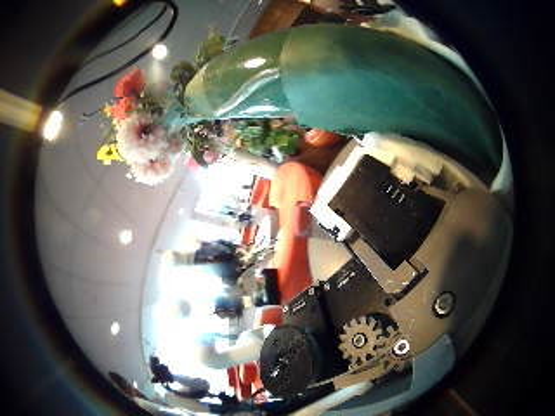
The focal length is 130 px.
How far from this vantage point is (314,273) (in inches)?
24.25

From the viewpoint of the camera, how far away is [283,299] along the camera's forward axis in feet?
3.566

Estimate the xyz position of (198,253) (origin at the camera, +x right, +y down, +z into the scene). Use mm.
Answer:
(-191, 125, 291)

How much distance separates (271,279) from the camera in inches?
46.28

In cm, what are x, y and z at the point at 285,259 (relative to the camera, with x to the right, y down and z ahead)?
(11.1, 52.1, 118.8)

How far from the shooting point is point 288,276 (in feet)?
3.608

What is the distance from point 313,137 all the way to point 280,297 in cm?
197.5

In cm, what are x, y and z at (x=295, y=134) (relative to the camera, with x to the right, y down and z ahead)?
(20.5, -65.5, 111.7)

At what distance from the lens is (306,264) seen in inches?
45.44

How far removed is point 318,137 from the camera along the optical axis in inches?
63.77

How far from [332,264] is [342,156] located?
553 millimetres

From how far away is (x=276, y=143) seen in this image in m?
0.911

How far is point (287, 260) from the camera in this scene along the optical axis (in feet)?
3.764

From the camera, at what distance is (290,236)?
1212 millimetres
